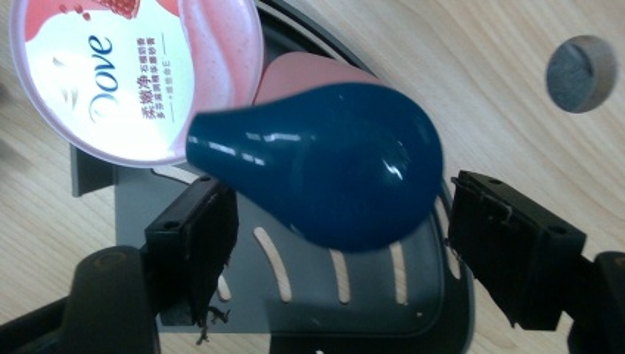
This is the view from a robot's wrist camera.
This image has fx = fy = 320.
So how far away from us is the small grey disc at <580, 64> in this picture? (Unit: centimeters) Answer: Its depth is about 21.7 cm.
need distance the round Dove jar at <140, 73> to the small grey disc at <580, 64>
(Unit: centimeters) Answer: The distance is about 26.9 cm.
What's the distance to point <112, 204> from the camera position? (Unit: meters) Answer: The camera is 0.205 m from point <112, 204>.
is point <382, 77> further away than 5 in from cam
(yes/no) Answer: yes
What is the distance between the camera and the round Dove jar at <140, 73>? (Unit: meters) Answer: Estimated at 0.127 m.
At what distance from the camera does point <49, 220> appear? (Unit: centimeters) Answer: Its depth is about 20.3 cm.
